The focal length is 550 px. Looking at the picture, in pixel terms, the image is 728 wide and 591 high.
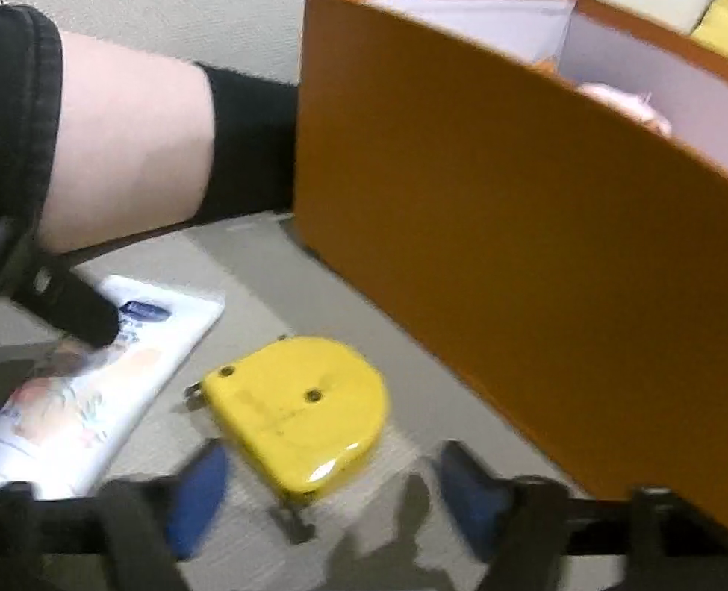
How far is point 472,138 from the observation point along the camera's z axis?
0.518 feet

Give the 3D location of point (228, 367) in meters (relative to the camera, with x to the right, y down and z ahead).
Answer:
(-0.042, 0.023, 0.172)

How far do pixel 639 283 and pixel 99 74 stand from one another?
0.218 m

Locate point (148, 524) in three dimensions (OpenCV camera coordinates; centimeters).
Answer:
(-3.3, 3.5, 7.7)

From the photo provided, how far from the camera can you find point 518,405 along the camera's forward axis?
0.188m

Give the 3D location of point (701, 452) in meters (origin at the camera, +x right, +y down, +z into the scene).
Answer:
(0.095, 0.043, 0.132)

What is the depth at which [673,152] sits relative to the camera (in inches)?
4.41

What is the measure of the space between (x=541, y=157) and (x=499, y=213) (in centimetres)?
2.5

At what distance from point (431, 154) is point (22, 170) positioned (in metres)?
0.151

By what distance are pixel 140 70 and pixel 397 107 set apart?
0.426ft

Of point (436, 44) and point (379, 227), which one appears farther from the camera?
point (379, 227)

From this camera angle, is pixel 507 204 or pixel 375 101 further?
pixel 375 101

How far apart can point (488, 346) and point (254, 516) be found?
0.096 meters

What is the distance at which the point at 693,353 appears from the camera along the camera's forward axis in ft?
0.414

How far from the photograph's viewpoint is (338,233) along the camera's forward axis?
0.760 ft

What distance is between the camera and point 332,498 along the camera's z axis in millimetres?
172

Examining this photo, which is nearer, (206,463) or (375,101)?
(206,463)

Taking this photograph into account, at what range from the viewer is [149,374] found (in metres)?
0.179

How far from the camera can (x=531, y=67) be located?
13.3 centimetres

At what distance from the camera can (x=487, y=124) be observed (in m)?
0.152

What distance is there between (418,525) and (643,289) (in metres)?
0.098

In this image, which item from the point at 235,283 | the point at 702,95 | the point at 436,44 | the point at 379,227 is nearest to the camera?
the point at 436,44

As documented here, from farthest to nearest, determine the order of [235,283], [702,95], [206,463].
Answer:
[702,95], [235,283], [206,463]
